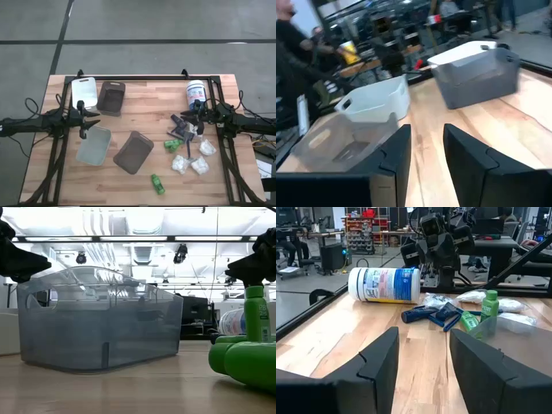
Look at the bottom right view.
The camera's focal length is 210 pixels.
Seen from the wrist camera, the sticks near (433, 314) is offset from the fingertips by 4.4 cm right.
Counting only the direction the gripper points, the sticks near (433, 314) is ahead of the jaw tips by 29.1 cm.
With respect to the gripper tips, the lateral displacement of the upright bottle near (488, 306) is 13.3 cm right.
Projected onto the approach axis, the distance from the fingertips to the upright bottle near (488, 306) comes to 23.7 cm.
